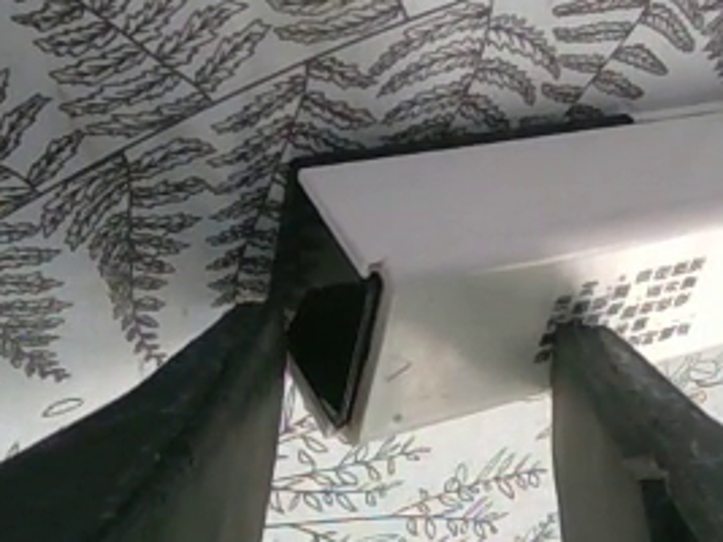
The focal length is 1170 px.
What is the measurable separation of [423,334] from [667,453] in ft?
0.140

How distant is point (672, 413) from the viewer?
0.107 m

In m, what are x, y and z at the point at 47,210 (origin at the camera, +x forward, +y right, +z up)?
(0.131, -0.035, 0.007)

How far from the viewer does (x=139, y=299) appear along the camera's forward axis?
0.481ft

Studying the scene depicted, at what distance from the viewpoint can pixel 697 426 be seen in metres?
0.104

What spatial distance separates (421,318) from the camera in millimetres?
131

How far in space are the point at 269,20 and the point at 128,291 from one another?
1.55 inches

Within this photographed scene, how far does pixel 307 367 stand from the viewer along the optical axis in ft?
0.478

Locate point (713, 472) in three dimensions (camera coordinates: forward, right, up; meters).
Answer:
(0.092, 0.028, -0.016)

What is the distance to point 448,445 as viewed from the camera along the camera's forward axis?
20.0 centimetres

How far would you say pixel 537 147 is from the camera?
0.493ft

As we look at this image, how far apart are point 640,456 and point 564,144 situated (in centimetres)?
6.4

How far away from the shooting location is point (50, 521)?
8.3 cm

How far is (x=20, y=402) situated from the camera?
14.9 cm

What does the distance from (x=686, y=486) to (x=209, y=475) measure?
0.127ft

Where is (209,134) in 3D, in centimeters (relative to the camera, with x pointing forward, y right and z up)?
(13.4, -1.7, 1.6)
